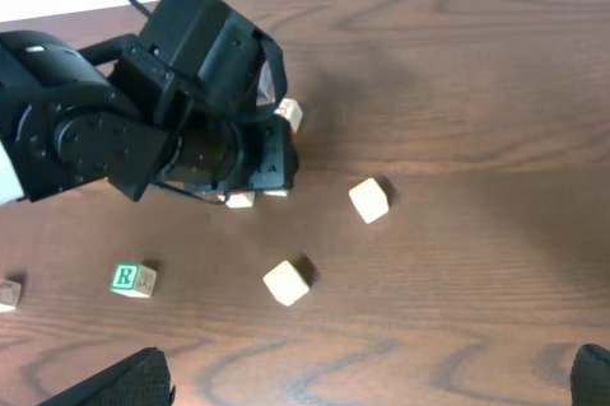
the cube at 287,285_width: 3.4 centimeters
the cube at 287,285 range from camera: 40.7 centimeters
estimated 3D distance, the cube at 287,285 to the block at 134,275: 17.2 centimeters
